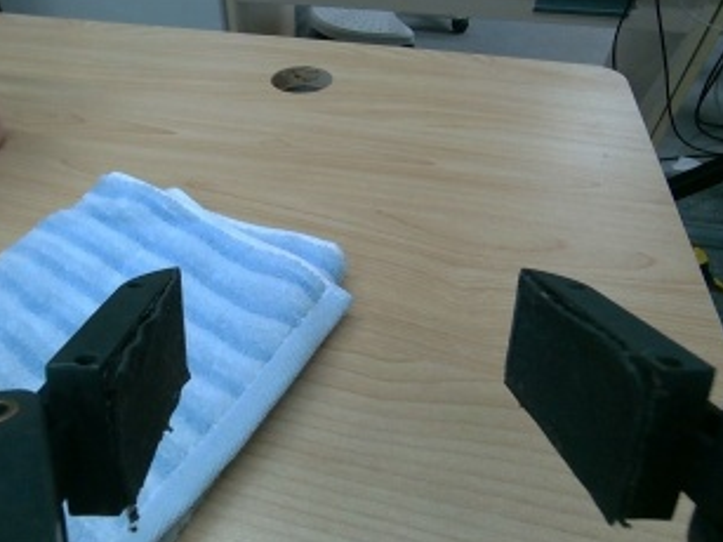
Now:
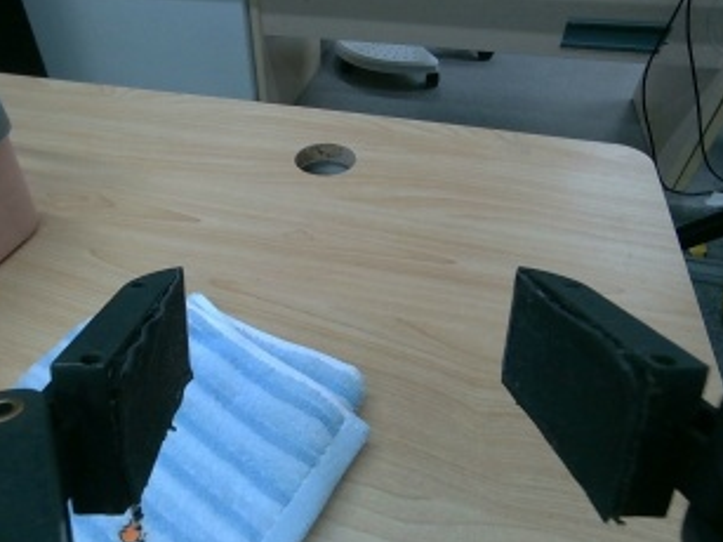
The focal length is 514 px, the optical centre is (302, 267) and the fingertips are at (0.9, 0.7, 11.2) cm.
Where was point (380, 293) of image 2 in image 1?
[359, 189]
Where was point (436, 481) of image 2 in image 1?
[420, 346]
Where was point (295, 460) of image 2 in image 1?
[276, 322]
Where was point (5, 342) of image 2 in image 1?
out of view
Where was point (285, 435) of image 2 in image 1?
[265, 302]
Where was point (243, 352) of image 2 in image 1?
[221, 233]
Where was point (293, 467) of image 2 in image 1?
[273, 328]
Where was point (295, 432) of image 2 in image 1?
[275, 298]
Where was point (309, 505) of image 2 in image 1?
[291, 360]
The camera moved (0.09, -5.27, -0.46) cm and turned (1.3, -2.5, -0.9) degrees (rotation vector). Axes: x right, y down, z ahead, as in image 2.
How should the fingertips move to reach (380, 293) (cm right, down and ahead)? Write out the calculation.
Same point in image 1: (359, 189)
Lens distortion: small
With the camera's turn undone = (359, 189) rotated by (-1.3, 2.5, 0.9) degrees = (383, 202)
Disparity in y = 202 - 293 = -91 px
Pixels from centre = 202 - 267 = -65 px
Depth = (focal length * move down - pixels from centre * move ahead) / disparity = (514 * (-5.27) - (-65) * (-0.46)) / (-91) = (-2708.78 - 29.9) / (-91) = -2738.68 / (-91) = 30.1 cm
Right of the camera = (x - centre x) * depth / focal length = (380 - 302) * 30.1 / 514 = 4.6 cm
Down from the camera = (y - centre y) * depth / focal length = (293 - 267) * 30.1 / 514 = 1.5 cm
Offset = (right, down, depth) - fingertips = (4.6, 1.5, 30.1) - (0.9, 0.7, 11.2) = (3.7, 0.8, 18.9) cm
Would closing now pinch that exact spot? no
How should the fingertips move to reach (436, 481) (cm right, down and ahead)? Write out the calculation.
Same point in image 1: (420, 346)
Lens distortion: small
With the camera's turn undone = (420, 346) rotated by (-1.3, 2.5, 0.9) degrees = (443, 361)
Disparity in y = 361 - 481 = -120 px
Pixels from centre = 361 - 267 = 94 px
Depth = (focal length * move down - pixels from centre * move ahead) / disparity = (514 * (-5.27) - 94 * (-0.46)) / (-120) = (-2708.78 - (-43.24)) / (-120) = -2665.54 / (-120) = 22.2 cm
Right of the camera = (x - centre x) * depth / focal length = (436 - 302) * 22.2 / 514 = 5.8 cm
Down from the camera = (y - centre y) * depth / focal length = (481 - 267) * 22.2 / 514 = 9.2 cm
Offset = (right, down, depth) - fingertips = (5.8, 9.2, 22.2) - (0.9, 0.7, 11.2) = (4.9, 8.5, 11.0) cm
Would closing now pinch that exact spot? no
